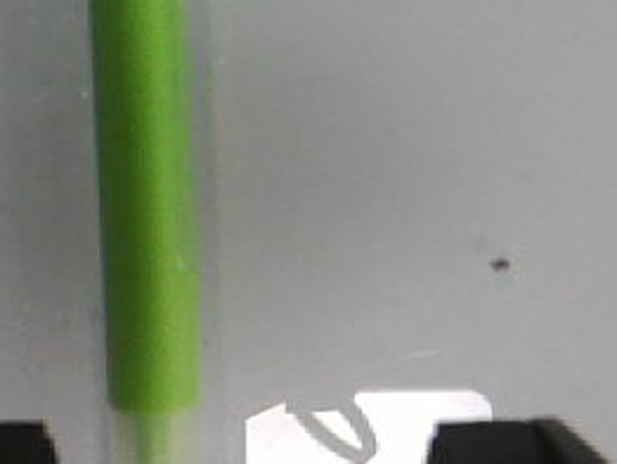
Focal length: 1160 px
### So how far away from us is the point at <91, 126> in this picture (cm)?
20.4

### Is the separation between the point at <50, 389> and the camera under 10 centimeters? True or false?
False.

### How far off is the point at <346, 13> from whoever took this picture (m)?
0.209

